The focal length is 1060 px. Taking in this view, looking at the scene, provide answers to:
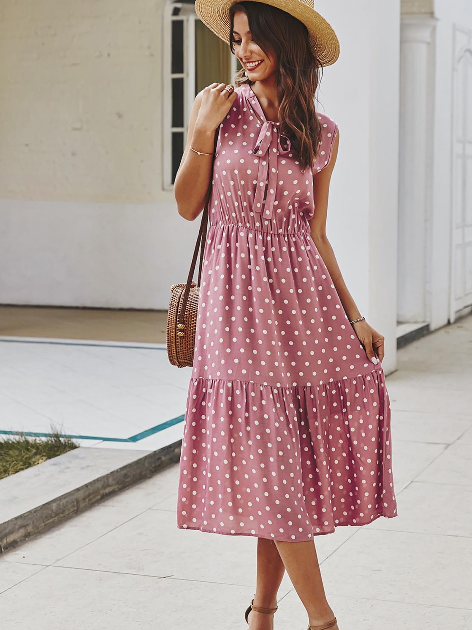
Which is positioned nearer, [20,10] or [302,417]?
[302,417]

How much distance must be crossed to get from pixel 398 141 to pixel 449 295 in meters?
2.71

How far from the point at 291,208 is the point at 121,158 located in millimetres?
8145

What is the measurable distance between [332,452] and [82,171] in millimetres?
8435

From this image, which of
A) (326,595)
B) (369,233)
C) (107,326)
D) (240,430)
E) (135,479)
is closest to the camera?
(240,430)

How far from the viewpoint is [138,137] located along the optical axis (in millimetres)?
10554

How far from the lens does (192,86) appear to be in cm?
1045

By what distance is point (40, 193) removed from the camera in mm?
10919

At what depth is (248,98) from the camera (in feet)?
8.80

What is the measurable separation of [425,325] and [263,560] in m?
6.82

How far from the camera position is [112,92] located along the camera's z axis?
34.7ft

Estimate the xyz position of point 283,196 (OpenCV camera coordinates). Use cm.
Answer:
(12, -30, 267)

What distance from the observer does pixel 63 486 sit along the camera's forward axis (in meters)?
4.22

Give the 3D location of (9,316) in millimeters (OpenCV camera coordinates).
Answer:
(-2187, 18, 10174)

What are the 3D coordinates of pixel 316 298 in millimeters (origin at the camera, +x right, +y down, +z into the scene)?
(206, -41, 2694)

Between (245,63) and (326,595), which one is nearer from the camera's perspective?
(245,63)

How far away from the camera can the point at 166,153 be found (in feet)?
34.5

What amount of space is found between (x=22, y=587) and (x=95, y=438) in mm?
1796

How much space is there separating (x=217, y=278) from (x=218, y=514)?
23.1 inches

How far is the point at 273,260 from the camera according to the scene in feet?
8.76

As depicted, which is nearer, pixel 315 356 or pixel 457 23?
pixel 315 356

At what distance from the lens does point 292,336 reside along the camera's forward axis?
2.65 meters

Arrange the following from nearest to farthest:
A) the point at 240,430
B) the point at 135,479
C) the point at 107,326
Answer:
1. the point at 240,430
2. the point at 135,479
3. the point at 107,326
